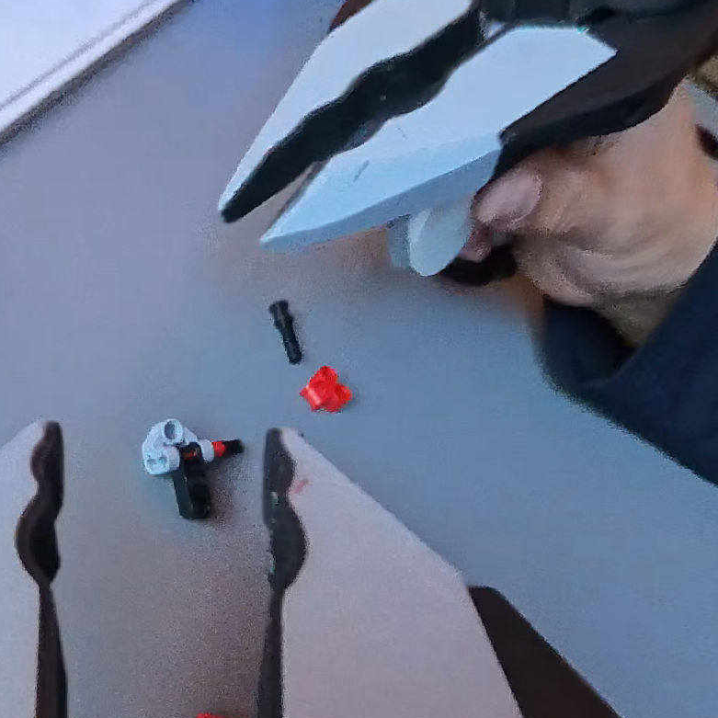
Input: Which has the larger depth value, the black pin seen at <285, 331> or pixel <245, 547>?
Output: Of the black pin seen at <285, 331> and pixel <245, 547>, the camera is farther from the black pin seen at <285, 331>.
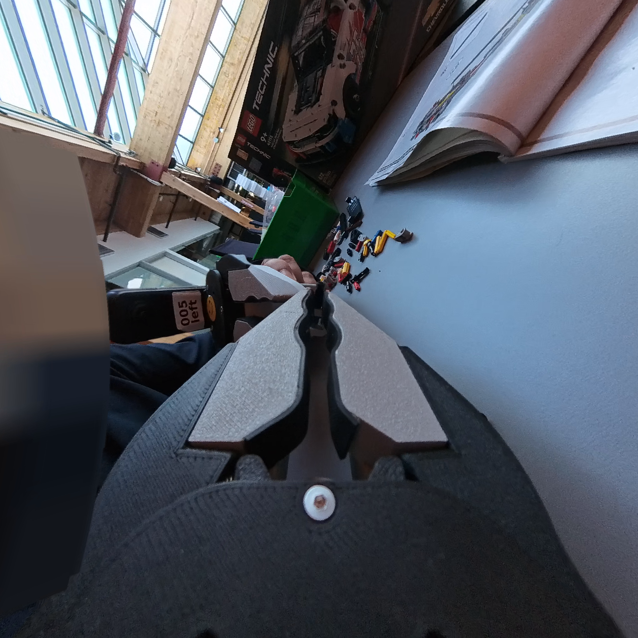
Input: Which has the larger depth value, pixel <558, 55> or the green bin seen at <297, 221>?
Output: Of pixel <558, 55> and the green bin seen at <297, 221>, the camera is farther from the green bin seen at <297, 221>.
